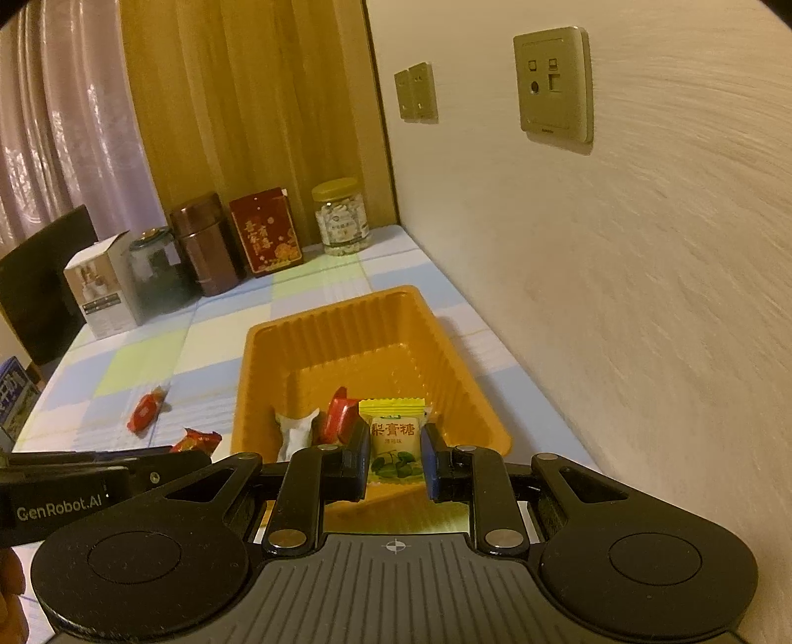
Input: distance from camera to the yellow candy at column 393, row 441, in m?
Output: 0.137 metres or so.
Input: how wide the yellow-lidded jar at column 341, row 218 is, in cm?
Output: Close to 10.0 centimetres.
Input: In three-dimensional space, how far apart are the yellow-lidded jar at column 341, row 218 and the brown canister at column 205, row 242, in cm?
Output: Approximately 27.4 centimetres.
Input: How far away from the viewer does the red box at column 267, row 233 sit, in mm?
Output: That's 665 millimetres.
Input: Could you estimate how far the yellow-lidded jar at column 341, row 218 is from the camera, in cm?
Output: The camera is 67.8 centimetres from the yellow-lidded jar at column 341, row 218.
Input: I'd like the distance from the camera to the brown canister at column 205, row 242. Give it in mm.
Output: Close to 635 millimetres.
